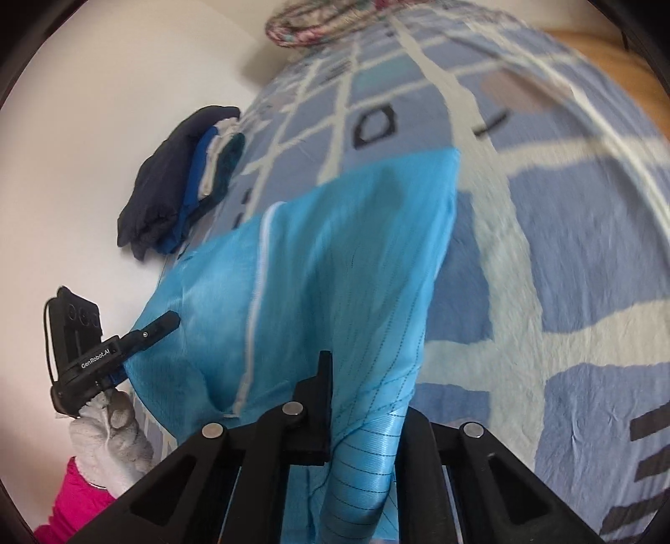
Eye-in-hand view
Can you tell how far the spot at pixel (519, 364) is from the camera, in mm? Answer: 109 millimetres.
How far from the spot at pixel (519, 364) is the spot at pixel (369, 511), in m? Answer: 0.106 metres.
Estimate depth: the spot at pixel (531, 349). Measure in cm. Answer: 10.7 centimetres.
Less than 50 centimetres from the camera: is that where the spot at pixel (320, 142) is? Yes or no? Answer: Yes.
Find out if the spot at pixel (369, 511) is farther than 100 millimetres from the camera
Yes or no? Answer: No.
